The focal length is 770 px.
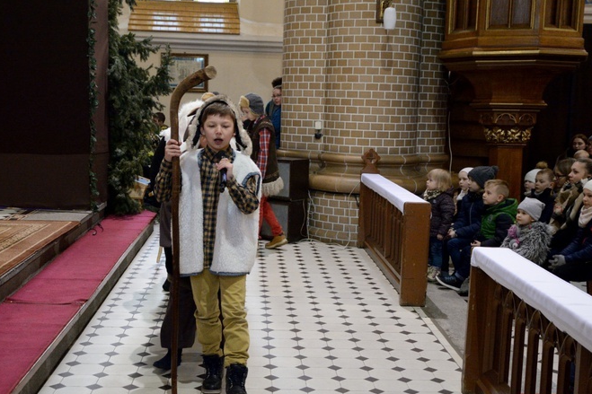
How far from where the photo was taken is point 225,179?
162 inches

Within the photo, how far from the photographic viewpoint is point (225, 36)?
13208 mm

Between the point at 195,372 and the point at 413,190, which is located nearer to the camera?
the point at 195,372

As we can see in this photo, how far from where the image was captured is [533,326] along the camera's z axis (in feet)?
12.2

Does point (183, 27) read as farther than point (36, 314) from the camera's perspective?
Yes

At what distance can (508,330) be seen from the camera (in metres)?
4.14

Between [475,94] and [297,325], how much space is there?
162 inches

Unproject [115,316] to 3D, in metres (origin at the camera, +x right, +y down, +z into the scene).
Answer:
(-1.39, 0.92, 5.89)

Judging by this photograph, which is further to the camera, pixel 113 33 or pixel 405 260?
pixel 113 33

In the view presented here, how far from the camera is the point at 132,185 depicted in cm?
933

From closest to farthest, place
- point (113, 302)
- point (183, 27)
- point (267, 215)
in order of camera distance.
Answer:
point (113, 302), point (267, 215), point (183, 27)

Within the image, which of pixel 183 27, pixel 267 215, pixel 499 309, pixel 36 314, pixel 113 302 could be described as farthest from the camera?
pixel 183 27

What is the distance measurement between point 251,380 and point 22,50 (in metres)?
4.74

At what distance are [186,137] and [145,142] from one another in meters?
5.22

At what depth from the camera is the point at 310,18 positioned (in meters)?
9.40

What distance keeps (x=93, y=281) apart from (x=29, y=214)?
6.49 feet

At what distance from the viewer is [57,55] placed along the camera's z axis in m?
7.84

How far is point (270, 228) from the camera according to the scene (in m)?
8.97

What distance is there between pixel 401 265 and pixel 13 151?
13.6 ft

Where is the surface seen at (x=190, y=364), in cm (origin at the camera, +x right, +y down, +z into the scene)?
(-67, 107, 489)

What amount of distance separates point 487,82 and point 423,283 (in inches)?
116

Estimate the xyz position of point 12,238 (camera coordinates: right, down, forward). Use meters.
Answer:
(-2.43, 0.35, 6.53)

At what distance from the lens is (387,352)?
5.34 meters
